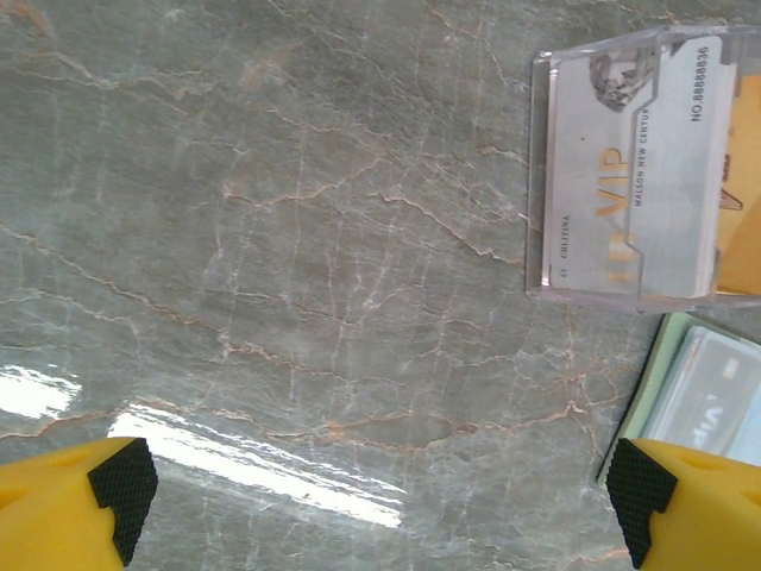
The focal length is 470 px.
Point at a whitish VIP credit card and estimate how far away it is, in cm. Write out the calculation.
Pixel: (637, 115)
Edges: (630, 292), (645, 46)
Size in pixels = √((645 − 630)² + (292 − 46)²) = 246 px
True size ≈ 9.4 cm
Depth = focal length × true size ÷ size in pixels = 470 × 9.4 ÷ 246 = 18.0 cm
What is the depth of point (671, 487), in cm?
7.5
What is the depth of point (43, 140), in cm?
14.7
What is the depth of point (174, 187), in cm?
16.2
